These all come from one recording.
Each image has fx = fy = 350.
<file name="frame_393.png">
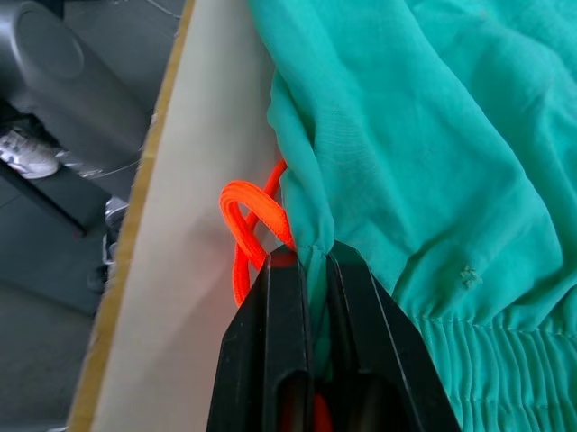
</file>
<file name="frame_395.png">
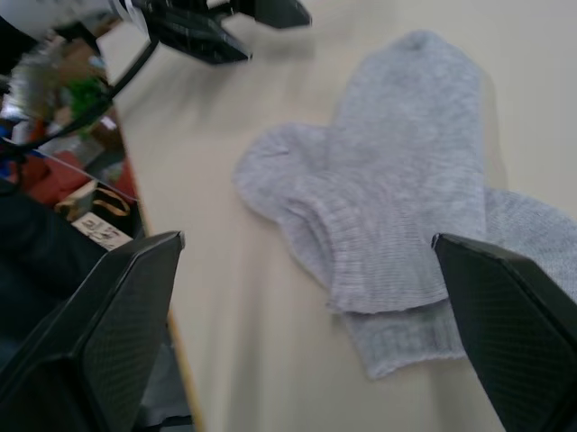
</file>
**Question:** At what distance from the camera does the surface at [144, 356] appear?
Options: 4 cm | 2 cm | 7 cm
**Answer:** 7 cm

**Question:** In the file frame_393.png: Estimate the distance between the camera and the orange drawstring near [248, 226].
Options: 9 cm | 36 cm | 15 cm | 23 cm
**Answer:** 9 cm

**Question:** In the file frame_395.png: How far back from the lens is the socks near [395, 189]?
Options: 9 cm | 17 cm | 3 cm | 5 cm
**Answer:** 17 cm

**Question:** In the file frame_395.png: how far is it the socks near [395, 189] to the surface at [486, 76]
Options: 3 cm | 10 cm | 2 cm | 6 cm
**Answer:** 10 cm

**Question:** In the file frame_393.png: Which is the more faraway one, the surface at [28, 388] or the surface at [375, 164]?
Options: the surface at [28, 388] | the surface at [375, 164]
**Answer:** the surface at [28, 388]

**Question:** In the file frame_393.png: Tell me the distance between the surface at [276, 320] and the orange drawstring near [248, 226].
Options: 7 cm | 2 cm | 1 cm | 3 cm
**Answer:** 3 cm

